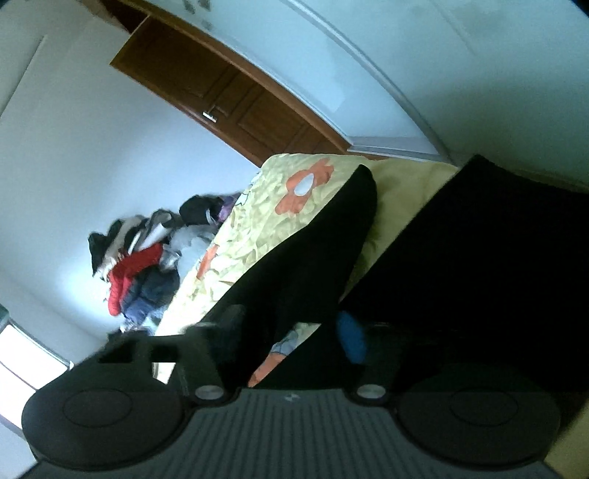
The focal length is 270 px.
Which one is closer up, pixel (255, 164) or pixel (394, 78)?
pixel (394, 78)
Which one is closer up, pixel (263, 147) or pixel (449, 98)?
pixel (449, 98)
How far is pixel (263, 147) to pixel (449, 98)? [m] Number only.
2.04
